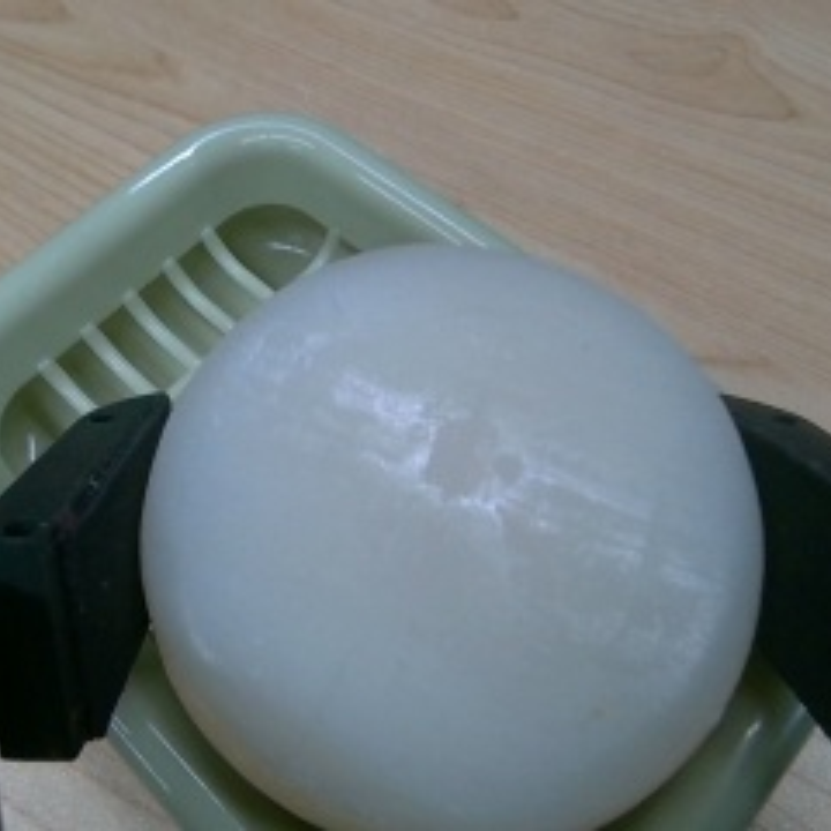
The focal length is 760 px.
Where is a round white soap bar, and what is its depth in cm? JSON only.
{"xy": [455, 528], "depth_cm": 6.8}
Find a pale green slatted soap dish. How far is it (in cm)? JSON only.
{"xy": [264, 199], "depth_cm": 12.9}
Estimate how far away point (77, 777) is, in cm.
11.4
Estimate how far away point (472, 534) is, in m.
0.068
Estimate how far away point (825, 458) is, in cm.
7.8
